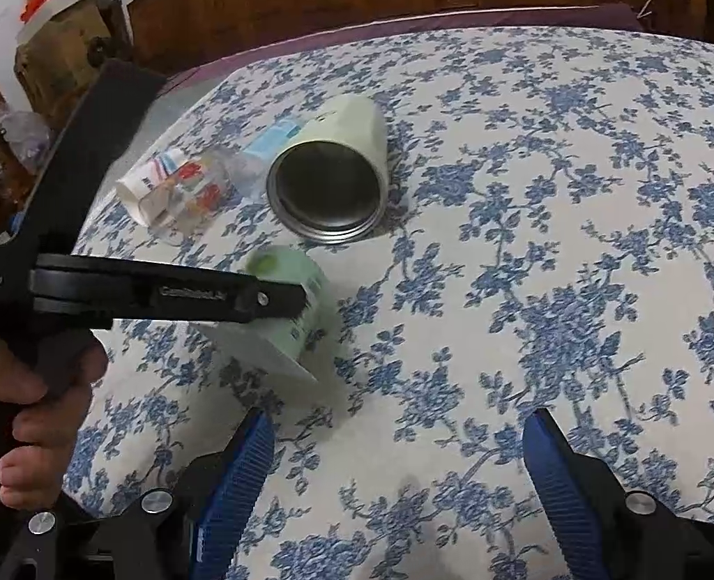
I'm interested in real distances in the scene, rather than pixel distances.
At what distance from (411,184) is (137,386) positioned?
0.944 feet

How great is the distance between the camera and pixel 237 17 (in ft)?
4.67

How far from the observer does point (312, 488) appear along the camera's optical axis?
0.22 meters

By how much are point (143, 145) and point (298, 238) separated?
1.865ft

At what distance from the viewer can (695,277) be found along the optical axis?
219mm

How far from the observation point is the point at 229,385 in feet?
0.94

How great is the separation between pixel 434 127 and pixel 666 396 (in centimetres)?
33.5

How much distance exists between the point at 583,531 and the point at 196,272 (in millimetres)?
144

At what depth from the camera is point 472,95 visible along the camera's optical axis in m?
0.45

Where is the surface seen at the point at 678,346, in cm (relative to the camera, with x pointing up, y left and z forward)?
(-3.1, -18.7, 19.8)

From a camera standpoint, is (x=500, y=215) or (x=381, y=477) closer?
(x=381, y=477)

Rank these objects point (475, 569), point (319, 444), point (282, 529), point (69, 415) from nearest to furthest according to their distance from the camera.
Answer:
point (69, 415) < point (475, 569) < point (282, 529) < point (319, 444)

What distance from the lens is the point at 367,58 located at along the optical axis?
629 millimetres

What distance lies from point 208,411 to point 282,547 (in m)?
0.11

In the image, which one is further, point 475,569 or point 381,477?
point 381,477

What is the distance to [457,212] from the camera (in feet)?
1.06

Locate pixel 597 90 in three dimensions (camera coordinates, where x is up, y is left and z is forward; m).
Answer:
(0.231, -0.266, 0.394)

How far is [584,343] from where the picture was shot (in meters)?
0.22

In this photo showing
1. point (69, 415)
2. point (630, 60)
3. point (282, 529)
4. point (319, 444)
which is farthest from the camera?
point (630, 60)

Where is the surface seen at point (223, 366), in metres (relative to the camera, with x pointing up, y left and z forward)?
(-0.054, 0.097, 0.298)

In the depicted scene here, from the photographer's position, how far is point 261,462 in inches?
4.44

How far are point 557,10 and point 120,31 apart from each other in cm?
200.8

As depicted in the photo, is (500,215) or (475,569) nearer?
(475,569)
